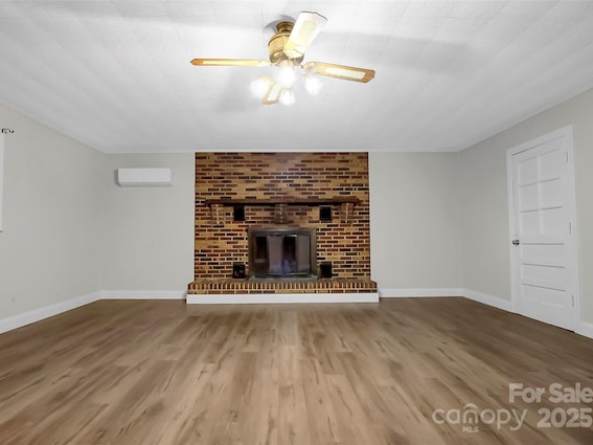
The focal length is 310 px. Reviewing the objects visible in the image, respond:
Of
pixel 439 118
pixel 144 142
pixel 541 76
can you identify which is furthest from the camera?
pixel 144 142

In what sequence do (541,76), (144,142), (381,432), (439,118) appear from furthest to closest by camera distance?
(144,142) → (439,118) → (541,76) → (381,432)

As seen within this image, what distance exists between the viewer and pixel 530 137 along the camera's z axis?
382 centimetres

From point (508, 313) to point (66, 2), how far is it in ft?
17.2

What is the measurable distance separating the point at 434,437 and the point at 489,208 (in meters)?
3.92

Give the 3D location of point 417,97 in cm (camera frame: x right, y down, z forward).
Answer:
(122, -127, 321)

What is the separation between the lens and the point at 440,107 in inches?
137

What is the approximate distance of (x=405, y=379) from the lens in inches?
83.6

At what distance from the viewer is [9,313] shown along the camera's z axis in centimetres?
311

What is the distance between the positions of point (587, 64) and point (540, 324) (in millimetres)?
2598

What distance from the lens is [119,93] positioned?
2.95 m

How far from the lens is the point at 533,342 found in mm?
2926

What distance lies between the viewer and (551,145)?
3539 millimetres

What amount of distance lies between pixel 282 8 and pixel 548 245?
3.73 metres

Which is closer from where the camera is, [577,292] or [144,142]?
[577,292]

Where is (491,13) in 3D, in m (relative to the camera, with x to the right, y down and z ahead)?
(1.21, -1.31, 2.00)

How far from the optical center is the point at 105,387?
1.93 meters

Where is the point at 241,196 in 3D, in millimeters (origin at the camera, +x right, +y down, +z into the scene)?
(-925, -433, 5087)

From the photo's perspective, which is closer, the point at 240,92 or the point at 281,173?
the point at 240,92

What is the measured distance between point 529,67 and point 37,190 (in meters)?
5.12

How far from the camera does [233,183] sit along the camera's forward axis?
16.7ft

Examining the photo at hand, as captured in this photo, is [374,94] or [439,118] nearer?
[374,94]

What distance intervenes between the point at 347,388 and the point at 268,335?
123cm
